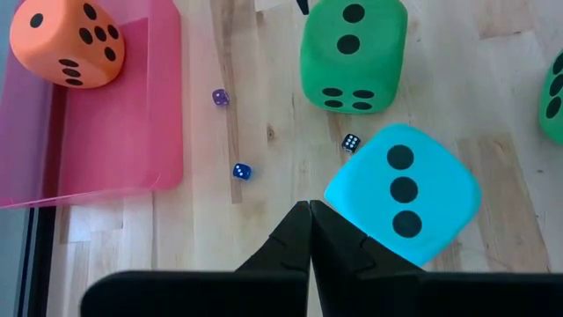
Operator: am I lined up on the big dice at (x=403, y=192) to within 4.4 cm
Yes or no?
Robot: No.
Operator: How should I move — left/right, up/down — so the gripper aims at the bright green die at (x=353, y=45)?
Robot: 4 cm right and 6 cm up in the end effector's frame.
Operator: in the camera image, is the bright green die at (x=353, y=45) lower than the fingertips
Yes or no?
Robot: No.
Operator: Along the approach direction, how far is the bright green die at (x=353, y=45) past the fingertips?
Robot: I'd say 13 cm.
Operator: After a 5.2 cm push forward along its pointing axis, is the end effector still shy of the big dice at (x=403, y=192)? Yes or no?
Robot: Yes.
